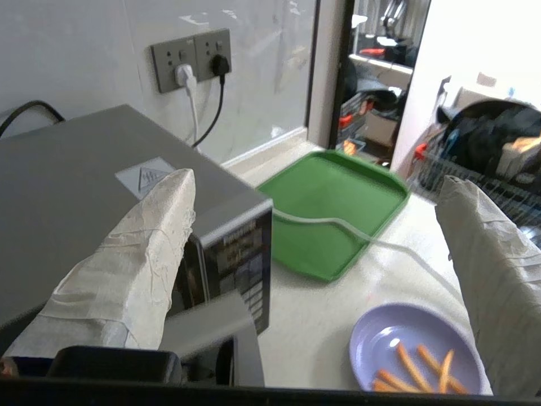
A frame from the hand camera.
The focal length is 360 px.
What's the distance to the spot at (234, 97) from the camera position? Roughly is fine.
86 centimetres
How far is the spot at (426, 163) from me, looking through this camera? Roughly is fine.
123 centimetres
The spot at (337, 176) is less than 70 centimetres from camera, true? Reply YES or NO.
NO
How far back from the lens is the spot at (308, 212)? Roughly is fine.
81 centimetres
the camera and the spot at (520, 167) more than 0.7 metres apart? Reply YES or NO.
YES
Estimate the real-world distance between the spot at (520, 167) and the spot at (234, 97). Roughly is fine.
85 centimetres
